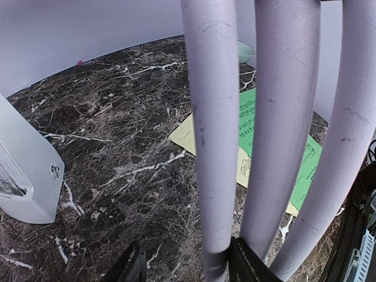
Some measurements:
Q: Camera-to-spot at pixel x=125, y=82 range? Use a full sentence.
A: Measured from the camera, the spot at pixel x=125, y=82 is 437 mm away.
Q: What's the straight distance from the metronome at x=26, y=176 over to the spot at pixel x=335, y=234? Use a full sentence.
A: The distance from the metronome at x=26, y=176 to the spot at pixel x=335, y=234 is 497 mm.
Q: Tell me the distance from the camera to the metronome at x=26, y=176. Use a full sentence.
A: The camera sees the metronome at x=26, y=176 at a depth of 176 mm.
Q: I need to know if the spot at pixel x=67, y=203 is closer than 500 mm to the camera. (yes/no)
A: yes
Q: Which one is deeper in the image, the spot at pixel x=136, y=15 or the spot at pixel x=138, y=269? Use a full sentence.
A: Checking the spot at pixel x=138, y=269 against the spot at pixel x=136, y=15, the farther from the camera turns out to be the spot at pixel x=136, y=15.
Q: Checking: how far is the spot at pixel x=66, y=202 from my camera right now? Use a full sentence.
A: The spot at pixel x=66, y=202 appears at a camera distance of 249 mm.
